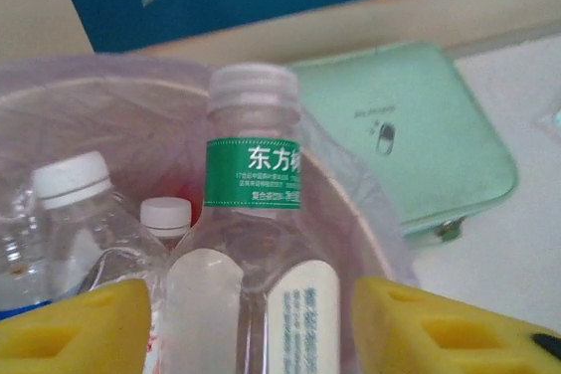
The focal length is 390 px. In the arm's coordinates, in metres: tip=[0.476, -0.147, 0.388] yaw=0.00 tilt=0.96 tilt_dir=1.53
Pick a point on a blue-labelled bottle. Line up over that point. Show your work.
Blue-labelled bottle: at (8, 297)
Going straight down, the gripper lands at: (233, 352)
Error right in the picture ≈ -0.116 m
Error up in the picture ≈ 0.017 m
Picture right, in the arm's axes = (cos(yaw), sin(yaw)) = (cos(0.00), sin(0.00)) = (1.000, 0.000)
Picture up, in the arm's axes = (-sin(yaw), cos(yaw)) = (0.000, 1.000)
Move = error right × picture right + error up × picture up = -0.116 × (1.000, 0.000) + 0.017 × (0.000, 1.000) = (-0.116, 0.017) m
New position = tip + move = (0.476, -0.147) + (-0.116, 0.017) = (0.360, -0.130) m
Distance to move = √((-0.116)² + 0.017²) = 0.117 m
Lined up before the move (within 0.02 m)? 0.117 ≥ 0.02, so no
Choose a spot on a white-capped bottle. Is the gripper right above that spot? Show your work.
White-capped bottle: at (74, 202)
Going straight down, the gripper lands at: (233, 352)
Error right in the picture ≈ -0.081 m
Error up in the picture ≈ 0.056 m
Picture right, in the arm's axes = (cos(yaw), sin(yaw)) = (cos(0.00), sin(0.00)) = (1.000, 0.000)
Picture up, in the arm's axes = (-sin(yaw), cos(yaw)) = (0.000, 1.000)
Move = error right × picture right + error up × picture up = -0.081 × (1.000, 0.000) + 0.056 × (0.000, 1.000) = (-0.081, 0.056) m
New position = tip + move = (0.476, -0.147) + (-0.081, 0.056) = (0.395, -0.091) m
Distance to move = √((-0.081)² + 0.056²) = 0.098 m
Lined up (within 0.02 m)? 0.098 ≥ 0.02, so no
